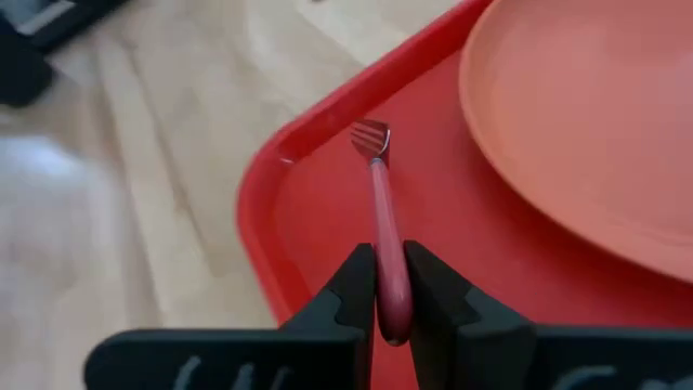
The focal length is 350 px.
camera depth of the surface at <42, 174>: 37.3 cm
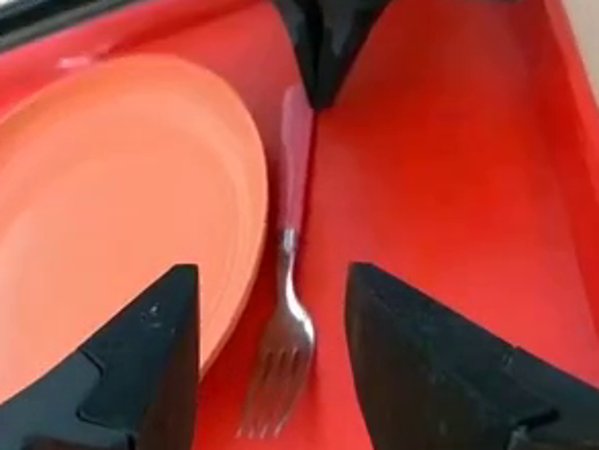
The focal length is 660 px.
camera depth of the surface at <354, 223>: 31.9 cm
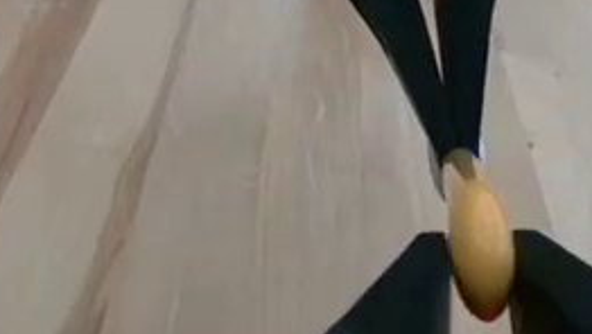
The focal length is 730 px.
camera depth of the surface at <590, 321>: 7.2 cm
